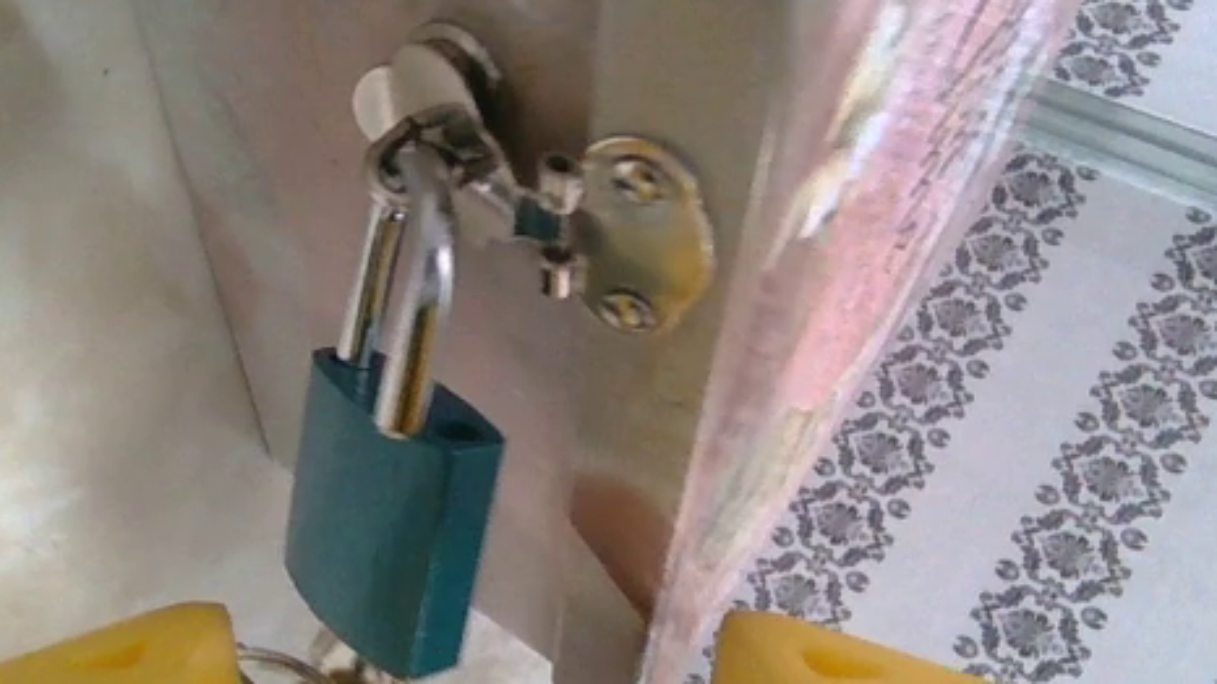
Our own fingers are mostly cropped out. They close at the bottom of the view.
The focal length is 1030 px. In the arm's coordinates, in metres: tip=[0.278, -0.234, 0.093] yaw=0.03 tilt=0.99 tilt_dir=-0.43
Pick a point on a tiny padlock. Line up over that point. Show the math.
Tiny padlock: at (398, 458)
Going straight down, the gripper lands at: (379, 591)
Gap right in the picture ≈ 0.006 m
Gap up in the picture ≈ 0.015 m
Picture right, in the arm's axes = (cos(yaw), sin(yaw)) = (cos(0.03), sin(0.03)) = (1.000, 0.030)
Picture up, in the arm's axes = (-sin(yaw), cos(yaw)) = (-0.030, 1.000)
Move = gap right · picture right + gap up · picture up = 0.006 · (1.000, 0.030) + 0.015 · (-0.030, 1.000) = (0.006, 0.015) m
New position = tip + move = (0.278, -0.234) + (0.006, 0.015) = (0.284, -0.219) m
Length of the move = √(0.006² + 0.015²) = 0.016 m
Lined up before the move (within 0.02 m)? 0.016 < 0.02, so yes
